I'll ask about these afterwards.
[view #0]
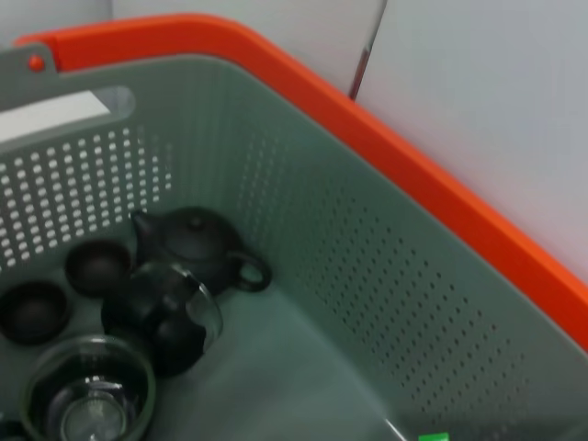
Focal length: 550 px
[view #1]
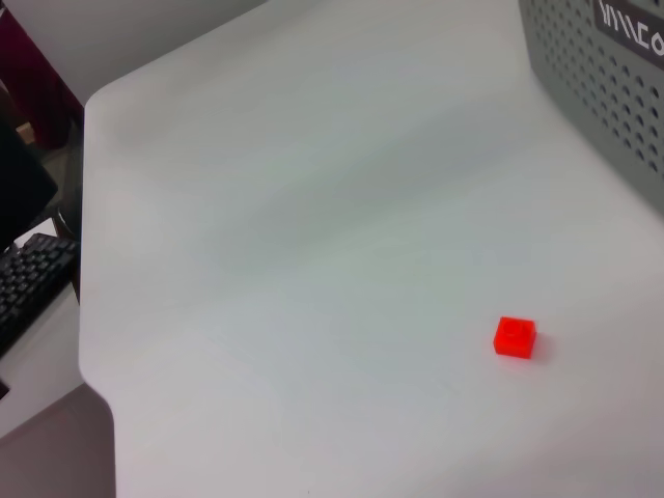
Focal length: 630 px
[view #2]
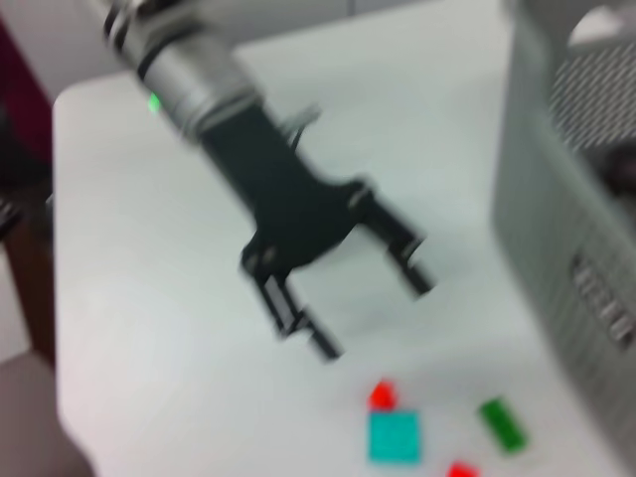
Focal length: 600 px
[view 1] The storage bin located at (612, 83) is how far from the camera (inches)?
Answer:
~11.5 inches.
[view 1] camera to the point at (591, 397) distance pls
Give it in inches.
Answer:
~10.5 inches.
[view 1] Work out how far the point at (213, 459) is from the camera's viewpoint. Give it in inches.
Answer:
~12.4 inches.
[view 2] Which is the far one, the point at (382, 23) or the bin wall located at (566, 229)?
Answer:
The point at (382, 23).
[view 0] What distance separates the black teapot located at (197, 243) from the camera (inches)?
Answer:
~16.0 inches.
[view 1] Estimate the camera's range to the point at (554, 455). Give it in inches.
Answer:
~10.1 inches.
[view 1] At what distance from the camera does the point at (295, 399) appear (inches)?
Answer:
~12.6 inches.
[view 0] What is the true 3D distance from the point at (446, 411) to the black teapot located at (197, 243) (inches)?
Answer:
~8.0 inches.
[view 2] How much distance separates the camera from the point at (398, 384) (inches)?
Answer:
~15.7 inches.
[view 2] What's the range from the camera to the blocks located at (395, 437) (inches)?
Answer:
~14.5 inches.
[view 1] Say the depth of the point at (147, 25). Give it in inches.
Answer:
~27.8 inches.
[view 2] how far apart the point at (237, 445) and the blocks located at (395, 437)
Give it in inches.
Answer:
~4.0 inches.
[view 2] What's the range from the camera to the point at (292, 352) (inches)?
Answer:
~16.6 inches.
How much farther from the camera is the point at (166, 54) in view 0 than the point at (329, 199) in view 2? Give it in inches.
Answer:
2.1 inches.
